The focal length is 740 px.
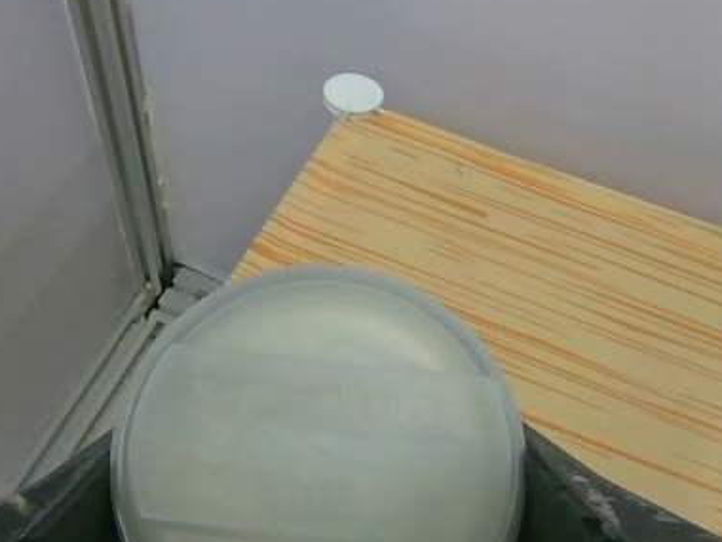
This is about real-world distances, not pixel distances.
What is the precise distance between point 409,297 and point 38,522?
6.7 centimetres

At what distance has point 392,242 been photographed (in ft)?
1.249

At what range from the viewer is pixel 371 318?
12.4 cm

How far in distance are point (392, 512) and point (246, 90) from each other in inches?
19.55

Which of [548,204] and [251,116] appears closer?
[548,204]

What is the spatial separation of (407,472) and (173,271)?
69.4cm

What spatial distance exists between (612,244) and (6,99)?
0.394 meters

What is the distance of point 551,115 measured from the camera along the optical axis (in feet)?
1.576

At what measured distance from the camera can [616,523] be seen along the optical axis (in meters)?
0.088

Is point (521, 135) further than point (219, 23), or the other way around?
point (219, 23)

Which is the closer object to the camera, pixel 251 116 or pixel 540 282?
pixel 540 282

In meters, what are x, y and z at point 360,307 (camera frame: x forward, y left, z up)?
(0.125, 0.000, -0.006)

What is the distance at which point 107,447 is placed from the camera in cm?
12.0

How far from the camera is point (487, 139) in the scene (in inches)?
20.22

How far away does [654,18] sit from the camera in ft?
1.359

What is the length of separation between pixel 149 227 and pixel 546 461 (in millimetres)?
644

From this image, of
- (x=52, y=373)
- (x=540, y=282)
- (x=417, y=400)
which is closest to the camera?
(x=417, y=400)

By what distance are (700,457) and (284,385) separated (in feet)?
0.888

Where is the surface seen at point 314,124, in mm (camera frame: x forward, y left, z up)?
(568, 36, 109)

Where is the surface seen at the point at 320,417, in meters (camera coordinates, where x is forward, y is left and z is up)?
(0.116, 0.007, -0.023)

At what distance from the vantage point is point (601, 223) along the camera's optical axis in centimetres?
41.0

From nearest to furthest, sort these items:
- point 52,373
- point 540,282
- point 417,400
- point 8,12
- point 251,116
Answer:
point 417,400 → point 540,282 → point 8,12 → point 251,116 → point 52,373

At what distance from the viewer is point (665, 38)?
0.419 m
